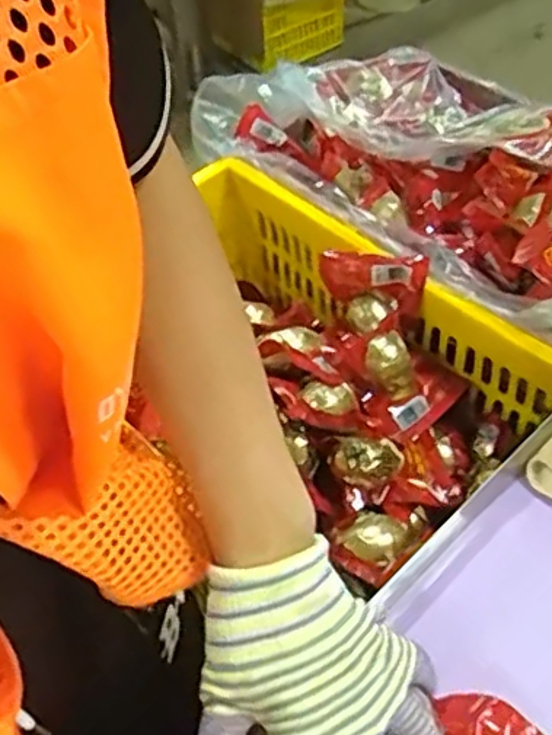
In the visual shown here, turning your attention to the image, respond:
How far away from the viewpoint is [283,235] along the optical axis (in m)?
0.845

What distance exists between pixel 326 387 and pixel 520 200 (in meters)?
0.287

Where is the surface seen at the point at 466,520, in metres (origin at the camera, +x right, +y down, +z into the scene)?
(0.131, 0.102, 0.558)

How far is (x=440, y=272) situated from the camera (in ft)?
2.326

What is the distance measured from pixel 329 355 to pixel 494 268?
16.6cm

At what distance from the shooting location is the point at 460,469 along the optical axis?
0.731m

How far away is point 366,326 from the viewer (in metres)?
0.744

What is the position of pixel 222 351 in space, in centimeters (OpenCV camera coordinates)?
(-2.5, -0.9, 40.6)

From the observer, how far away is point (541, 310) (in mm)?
664

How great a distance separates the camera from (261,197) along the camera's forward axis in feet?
2.708

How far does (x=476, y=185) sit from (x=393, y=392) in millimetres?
222

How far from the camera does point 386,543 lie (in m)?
0.628

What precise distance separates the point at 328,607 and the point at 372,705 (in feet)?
0.161

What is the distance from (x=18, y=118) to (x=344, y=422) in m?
0.492

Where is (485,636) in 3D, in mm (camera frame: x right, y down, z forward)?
(131, 164, 510)

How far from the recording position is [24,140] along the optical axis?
0.679 ft

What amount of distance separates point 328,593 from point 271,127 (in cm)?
57.0

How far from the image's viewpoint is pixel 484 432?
72.7 centimetres
